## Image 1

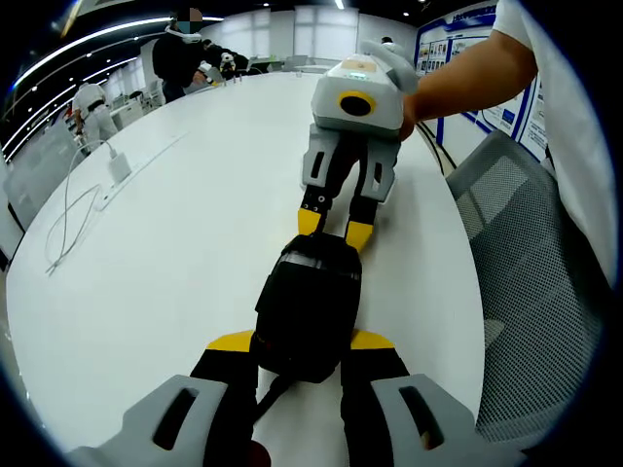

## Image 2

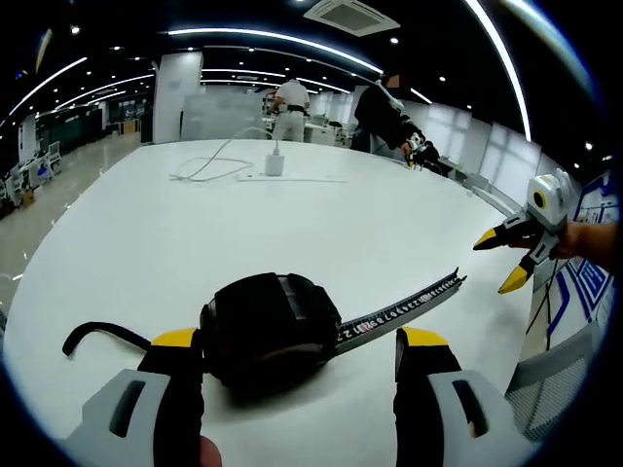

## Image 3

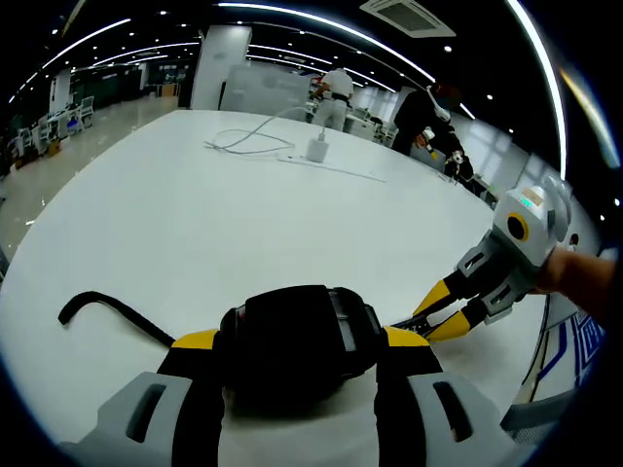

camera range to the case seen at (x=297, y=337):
71 mm
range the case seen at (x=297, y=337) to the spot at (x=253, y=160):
380 mm
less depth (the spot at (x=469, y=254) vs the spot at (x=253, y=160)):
the spot at (x=469, y=254)
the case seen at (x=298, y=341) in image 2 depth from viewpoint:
88 mm
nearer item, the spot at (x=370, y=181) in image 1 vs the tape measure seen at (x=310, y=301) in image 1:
the tape measure seen at (x=310, y=301) in image 1
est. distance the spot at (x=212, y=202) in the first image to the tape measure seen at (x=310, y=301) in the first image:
209 mm
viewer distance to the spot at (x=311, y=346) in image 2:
98 mm
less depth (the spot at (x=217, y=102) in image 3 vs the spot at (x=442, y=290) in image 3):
the spot at (x=442, y=290) in image 3
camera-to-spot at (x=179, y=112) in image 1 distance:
567 mm
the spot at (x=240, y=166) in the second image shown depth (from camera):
522 mm
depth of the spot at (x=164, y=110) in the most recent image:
2664 mm
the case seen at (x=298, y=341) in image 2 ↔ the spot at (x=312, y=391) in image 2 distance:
79 mm
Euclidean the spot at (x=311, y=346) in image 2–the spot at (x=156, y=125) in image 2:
4677 mm
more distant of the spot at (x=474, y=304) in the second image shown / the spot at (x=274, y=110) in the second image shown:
the spot at (x=274, y=110) in the second image shown
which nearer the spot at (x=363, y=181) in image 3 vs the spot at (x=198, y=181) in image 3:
the spot at (x=198, y=181) in image 3
